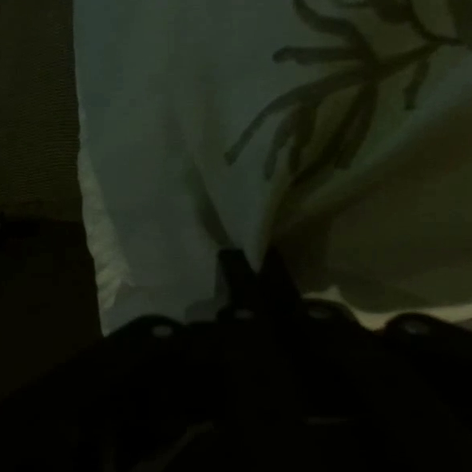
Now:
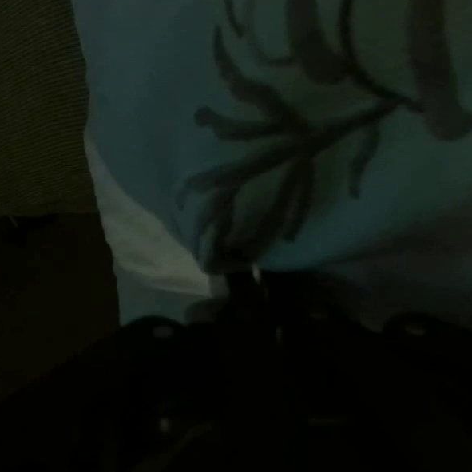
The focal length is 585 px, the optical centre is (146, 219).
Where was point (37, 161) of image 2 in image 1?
[33, 163]
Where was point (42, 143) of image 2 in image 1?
[41, 148]
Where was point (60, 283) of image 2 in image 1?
[24, 286]
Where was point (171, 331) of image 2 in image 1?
on the gripper
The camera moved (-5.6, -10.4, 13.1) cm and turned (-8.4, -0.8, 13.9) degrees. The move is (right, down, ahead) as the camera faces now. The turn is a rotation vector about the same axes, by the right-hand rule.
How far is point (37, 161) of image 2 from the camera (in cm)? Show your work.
Match in image 1: (33, 163)
Lens distortion: small
With the camera's turn undone = (33, 163) rotated by (8.4, 0.8, -13.9) degrees = (18, 104)
Parallax in y = 104 - 161 = -57 px
Pixels from centre = 104 - 219 = -115 px
Depth = (focal length * move down - pixels from centre * move ahead) / parallax = (585 * (-10.4) - (-115) * 13.1) / (-57) = (-6084 - (-1506.5)) / (-57) = -4577.5 / (-57) = 80.3 cm
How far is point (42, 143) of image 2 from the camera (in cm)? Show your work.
Match in image 1: (41, 148)
Lens distortion: small
With the camera's turn undone = (41, 148) rotated by (8.4, 0.8, -13.9) degrees = (22, 87)
Parallax in y = 87 - 143 = -56 px
Pixels from centre = 87 - 219 = -132 px
Depth = (focal length * move down - pixels from centre * move ahead) / parallax = (585 * (-10.4) - (-132) * 13.1) / (-56) = (-6084 - (-1729.2)) / (-56) = -4354.8 / (-56) = 77.8 cm
